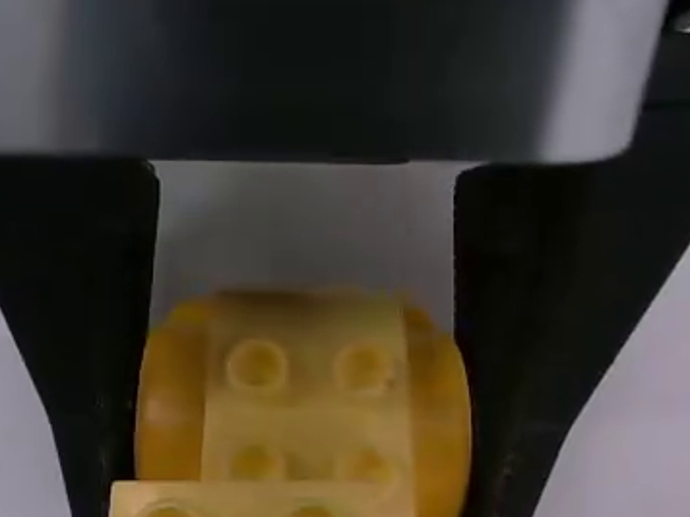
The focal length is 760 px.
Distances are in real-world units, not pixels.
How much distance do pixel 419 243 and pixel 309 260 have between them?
1.04 inches

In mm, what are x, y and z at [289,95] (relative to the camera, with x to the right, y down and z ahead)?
(-4, -12, 59)

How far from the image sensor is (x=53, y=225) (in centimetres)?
9.6

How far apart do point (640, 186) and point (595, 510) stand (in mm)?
79

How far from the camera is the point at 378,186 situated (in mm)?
188

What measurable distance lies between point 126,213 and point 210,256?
0.225 feet

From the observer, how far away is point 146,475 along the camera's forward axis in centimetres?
11.4

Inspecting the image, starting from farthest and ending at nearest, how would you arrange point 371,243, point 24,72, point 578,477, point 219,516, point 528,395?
1. point 371,243
2. point 578,477
3. point 528,395
4. point 219,516
5. point 24,72

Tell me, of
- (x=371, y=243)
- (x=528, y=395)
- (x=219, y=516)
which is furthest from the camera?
(x=371, y=243)

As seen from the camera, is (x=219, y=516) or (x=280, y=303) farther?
(x=280, y=303)

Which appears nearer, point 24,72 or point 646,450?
point 24,72

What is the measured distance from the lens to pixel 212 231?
0.578 feet

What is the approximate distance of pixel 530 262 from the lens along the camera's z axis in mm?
115

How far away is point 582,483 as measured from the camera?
0.513 ft

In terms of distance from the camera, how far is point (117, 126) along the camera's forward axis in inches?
2.32

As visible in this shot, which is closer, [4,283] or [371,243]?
[4,283]

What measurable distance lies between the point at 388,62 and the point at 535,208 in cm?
6.4

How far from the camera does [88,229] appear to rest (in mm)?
97

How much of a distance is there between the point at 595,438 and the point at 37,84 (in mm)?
139

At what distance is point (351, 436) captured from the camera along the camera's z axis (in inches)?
4.29

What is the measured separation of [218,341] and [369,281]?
0.217 feet

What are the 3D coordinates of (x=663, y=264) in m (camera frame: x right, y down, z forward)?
(0.041, 0.001, 0.106)

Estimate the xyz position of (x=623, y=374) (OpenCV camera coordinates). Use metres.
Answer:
(0.059, 0.025, 0.170)
